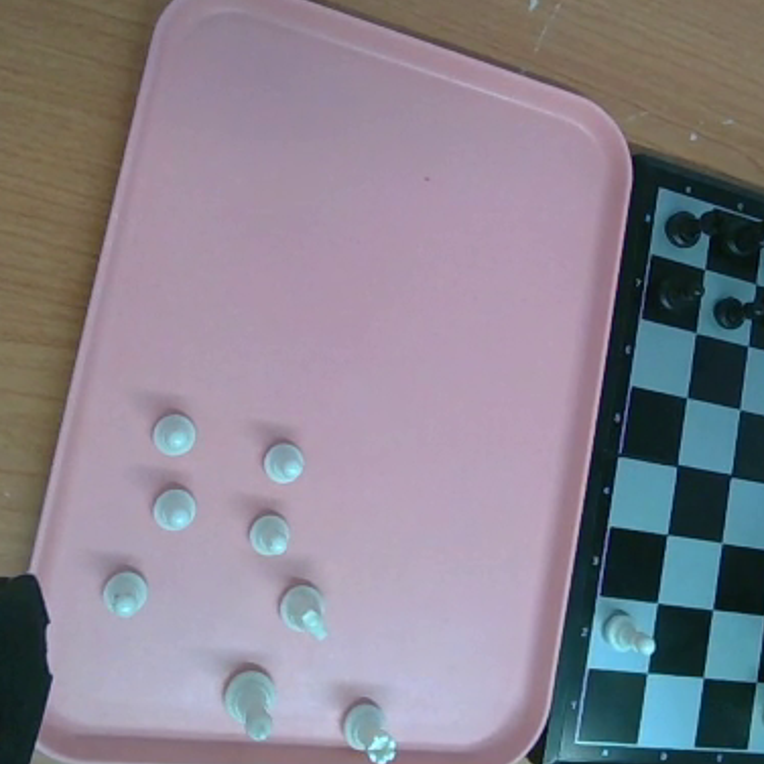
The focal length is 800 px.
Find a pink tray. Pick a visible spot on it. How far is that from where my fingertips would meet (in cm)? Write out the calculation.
Where the fingertips would meet: at (414, 625), depth ≈ 9.5 cm
Pink tray: at (360, 259), depth ≈ 33.8 cm
Ahead = object depth - fingertip depth = 33.8 - 9.5 = 24.3 cm
Right of the fingertips ≈ -2.1 cm
Down from the fingertips ≈ -6.8 cm
Total distance = √(ahead² + right² + down²) = √(24.3² + (-2.1)² + (-6.8)²) = 25.3 cm
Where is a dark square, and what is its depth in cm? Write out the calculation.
Pixel: (653, 421)
Edges: (648, 459), (659, 393)
Span in the image = √((659 - 648)² + (459 - 393)²) = 67 px
Actual span ≈ 3.1 cm
Distance from the camera = focal length × actual span / span in the image = 800 × 3.1 / 67 = 37.0 cm
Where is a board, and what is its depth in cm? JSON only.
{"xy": [756, 466], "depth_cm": 38.6}
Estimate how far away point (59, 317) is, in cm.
30.1
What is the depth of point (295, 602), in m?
0.317
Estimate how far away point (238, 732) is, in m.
0.312
